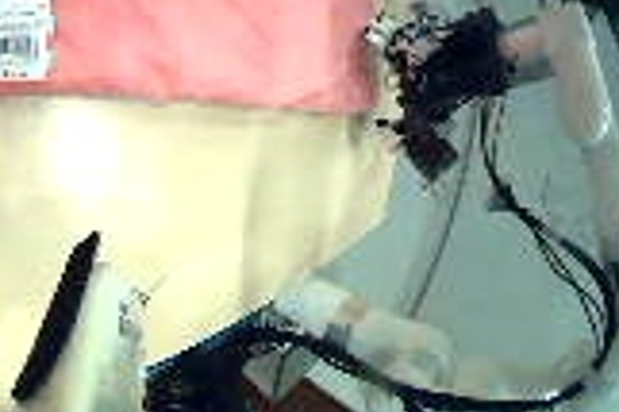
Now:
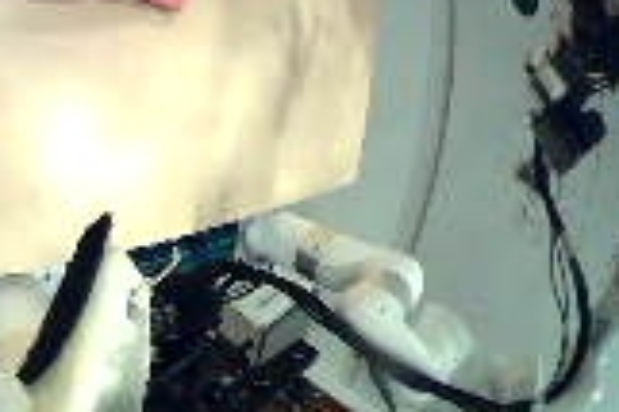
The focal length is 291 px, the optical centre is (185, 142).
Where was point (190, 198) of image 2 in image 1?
[220, 302]
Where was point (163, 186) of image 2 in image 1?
[191, 303]
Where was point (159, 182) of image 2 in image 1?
[187, 301]
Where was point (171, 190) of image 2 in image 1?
[199, 303]
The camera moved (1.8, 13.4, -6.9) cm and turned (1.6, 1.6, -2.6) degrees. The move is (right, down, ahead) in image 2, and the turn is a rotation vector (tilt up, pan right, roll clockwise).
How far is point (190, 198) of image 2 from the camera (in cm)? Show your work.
In image 1: (220, 302)
Lens distortion: too large to triangulate
Depth ≈ 39.8 cm
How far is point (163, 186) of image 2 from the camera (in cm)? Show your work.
In image 1: (191, 303)
Lens distortion: too large to triangulate
Depth ≈ 36.7 cm
